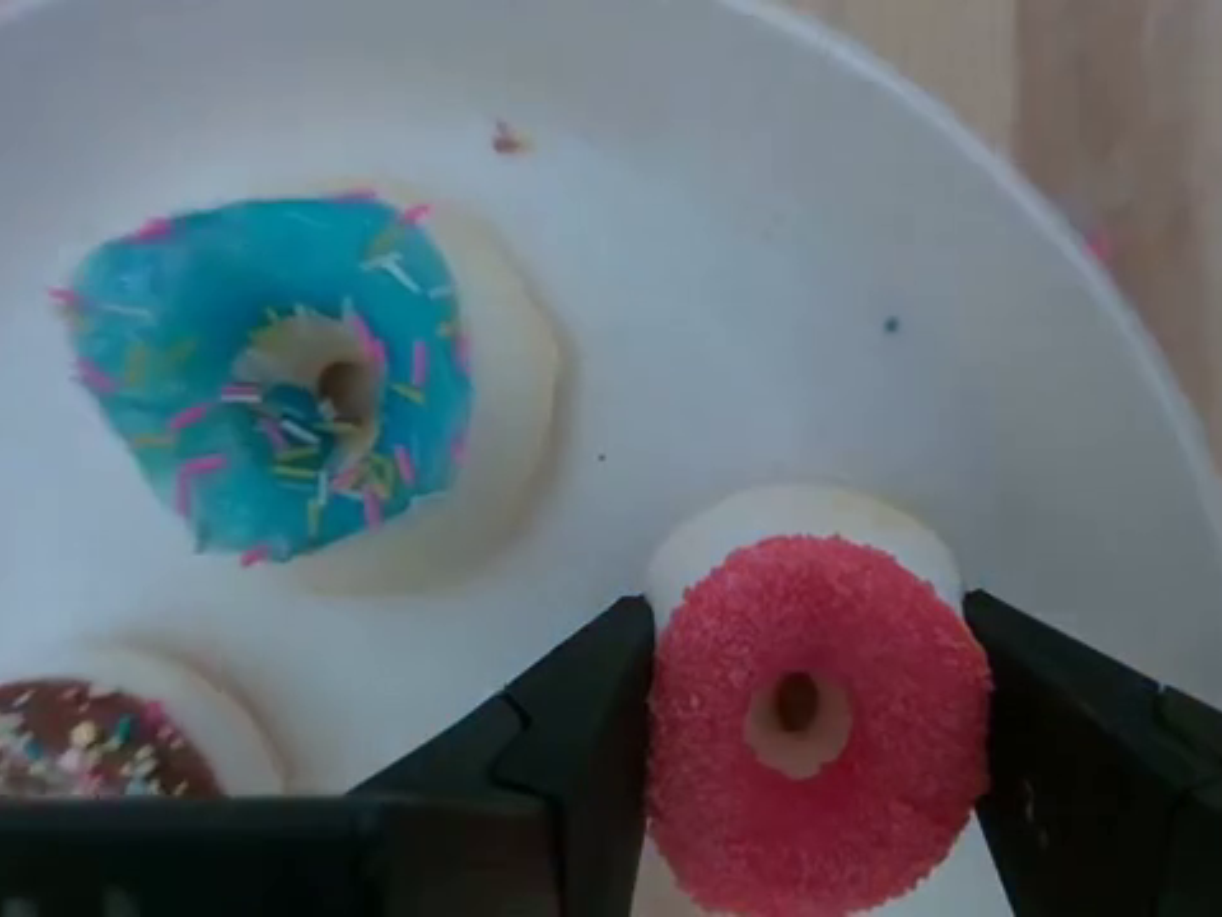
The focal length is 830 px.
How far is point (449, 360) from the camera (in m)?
0.09
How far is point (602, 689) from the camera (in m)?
0.08
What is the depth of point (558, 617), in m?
0.11
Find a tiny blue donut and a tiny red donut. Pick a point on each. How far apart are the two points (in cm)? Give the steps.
Tiny blue donut: at (266, 314), depth ≈ 9.1 cm
Tiny red donut: at (798, 849), depth ≈ 8.6 cm
Offset across the image ≈ 8.2 cm
Depth offset = 9.1 − 8.6 = 0.5 cm
Distance = √(offset across the image² + depth offset²) = √(8.2² + 0.5²) = 8.2 cm
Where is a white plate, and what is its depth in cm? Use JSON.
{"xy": [752, 202], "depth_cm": 9.8}
